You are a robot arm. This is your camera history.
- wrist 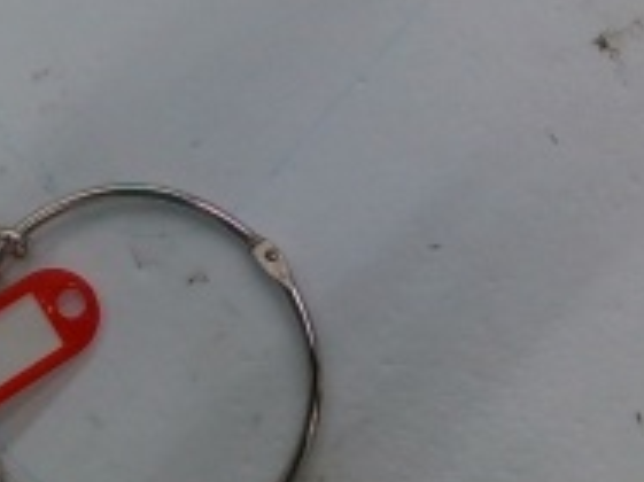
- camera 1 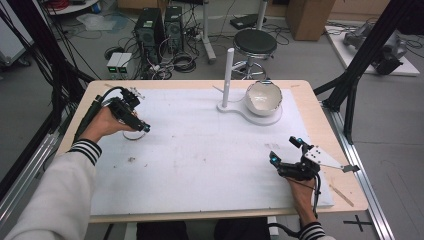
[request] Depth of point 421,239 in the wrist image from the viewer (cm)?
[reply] 17.9 centimeters
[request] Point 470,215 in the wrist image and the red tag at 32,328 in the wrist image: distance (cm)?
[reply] 10.5 centimeters
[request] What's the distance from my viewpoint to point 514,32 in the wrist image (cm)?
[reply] 18.5 centimeters
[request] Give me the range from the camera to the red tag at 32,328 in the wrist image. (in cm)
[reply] 16.7 centimeters
